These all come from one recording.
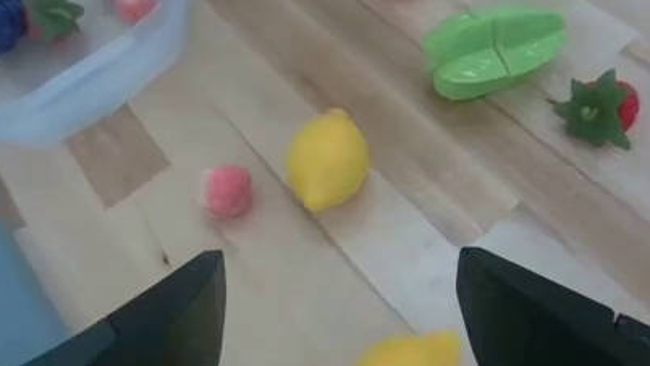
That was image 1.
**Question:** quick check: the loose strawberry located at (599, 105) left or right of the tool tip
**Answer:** Right.

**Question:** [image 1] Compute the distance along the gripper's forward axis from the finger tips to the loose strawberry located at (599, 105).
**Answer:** About 15.9 cm.

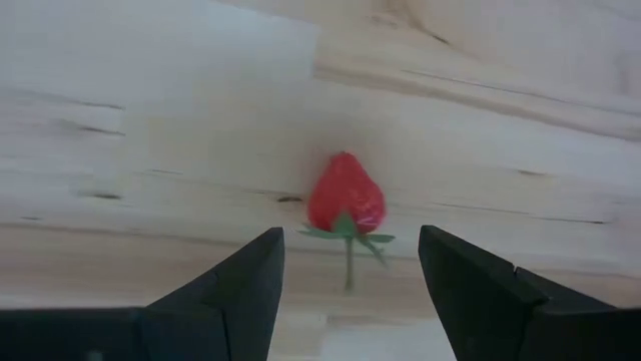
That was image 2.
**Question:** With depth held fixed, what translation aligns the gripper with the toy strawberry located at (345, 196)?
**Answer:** Left by 0.2 cm, up by 0.9 cm.

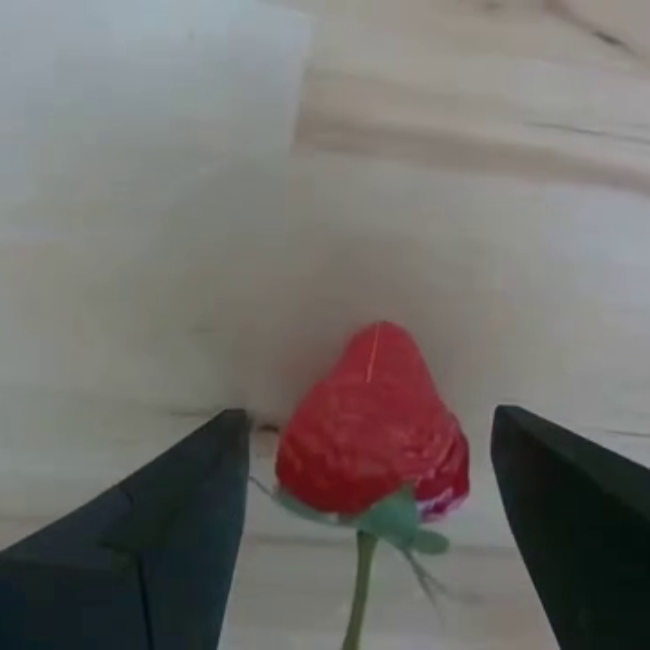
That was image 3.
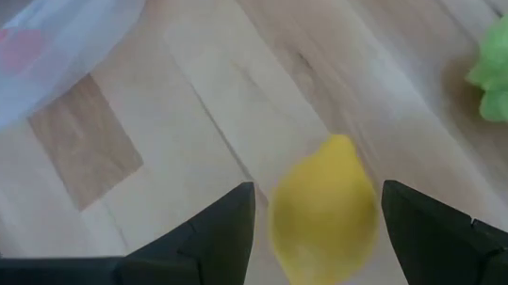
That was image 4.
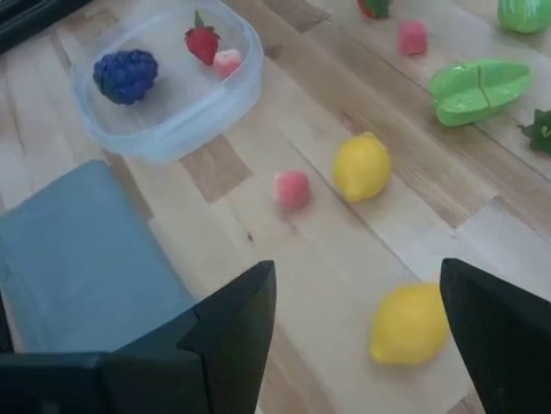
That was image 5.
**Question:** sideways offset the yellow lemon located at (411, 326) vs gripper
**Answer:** Right by 3.8 cm.

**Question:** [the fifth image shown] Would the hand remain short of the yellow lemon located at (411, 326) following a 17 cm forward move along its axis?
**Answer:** No.

